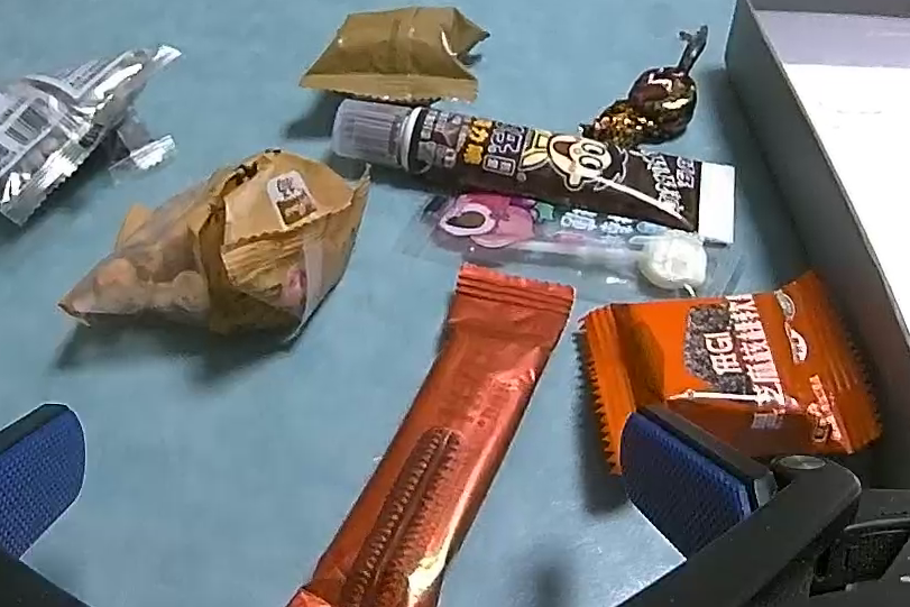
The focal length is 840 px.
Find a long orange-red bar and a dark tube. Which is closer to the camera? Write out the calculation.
Long orange-red bar: at (440, 453), depth ≈ 18.7 cm
Dark tube: at (541, 161), depth ≈ 25.9 cm
Compare the depths: 18.7 < 25.9
Answer: long orange-red bar
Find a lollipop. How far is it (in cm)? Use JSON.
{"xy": [563, 239], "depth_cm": 24.4}
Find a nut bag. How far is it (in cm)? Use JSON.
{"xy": [227, 250], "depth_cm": 20.3}
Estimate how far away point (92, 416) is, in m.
0.223
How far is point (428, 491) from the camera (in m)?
0.180
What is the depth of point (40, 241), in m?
0.280
